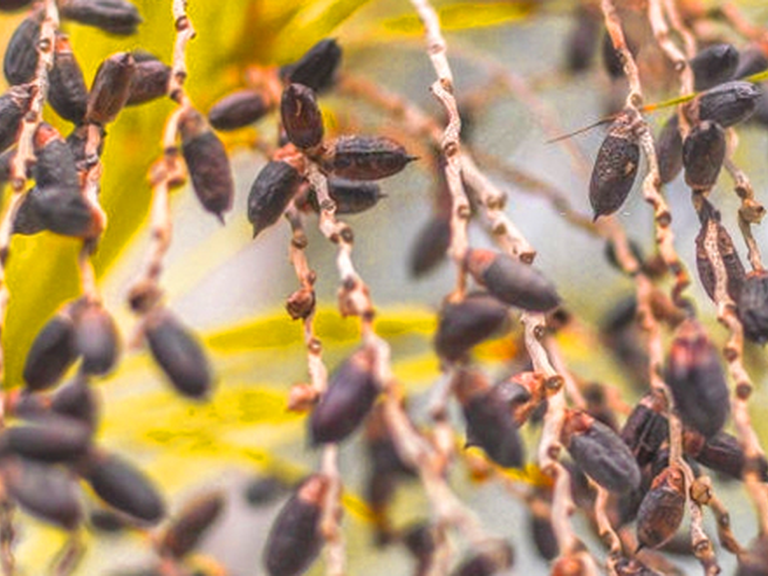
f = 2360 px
Straight-line distance, the dried seed pod at (206,166) to the black seed at (697,381)?
[A] 29.2 cm
[B] 14.3 cm
[C] 3.4 cm
[D] 7.0 cm

D

The black seed at (697,381) width?

0.7 cm

What's the span of the black seed at (697,381) along its longest direction?

1.5 cm

how long the dried seed pod at (206,166) in real life

1.5 cm

